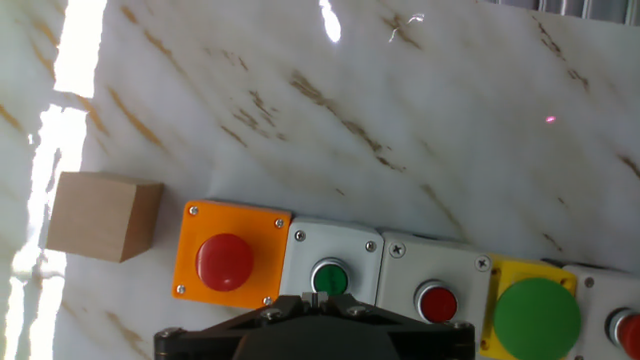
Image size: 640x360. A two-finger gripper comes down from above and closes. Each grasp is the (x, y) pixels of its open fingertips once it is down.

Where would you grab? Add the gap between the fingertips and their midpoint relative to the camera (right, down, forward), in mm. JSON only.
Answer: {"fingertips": [[400, 314], [463, 277]], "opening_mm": 51, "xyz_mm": [76, 83, 314]}

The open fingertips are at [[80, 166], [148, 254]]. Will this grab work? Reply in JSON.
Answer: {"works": true}

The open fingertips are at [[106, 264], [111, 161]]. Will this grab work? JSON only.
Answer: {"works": true}

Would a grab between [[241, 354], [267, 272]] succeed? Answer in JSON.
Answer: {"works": false, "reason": "slips"}

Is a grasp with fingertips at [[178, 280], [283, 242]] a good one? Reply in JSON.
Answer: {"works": true}

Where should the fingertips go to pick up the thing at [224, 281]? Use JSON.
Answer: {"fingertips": [[207, 222], [252, 295]]}

